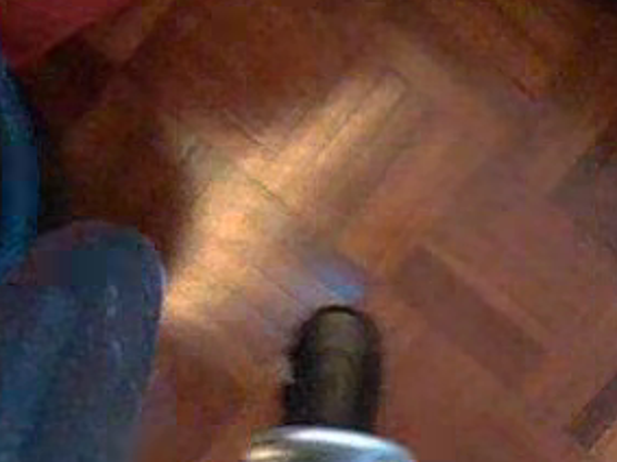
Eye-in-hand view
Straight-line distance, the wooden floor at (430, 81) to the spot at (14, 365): 59.7 cm.
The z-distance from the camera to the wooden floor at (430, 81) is 64.2 cm.
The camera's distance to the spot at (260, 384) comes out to 65.5 cm.
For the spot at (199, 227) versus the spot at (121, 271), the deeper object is the spot at (199, 227).
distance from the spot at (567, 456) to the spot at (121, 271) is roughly 60.8 cm
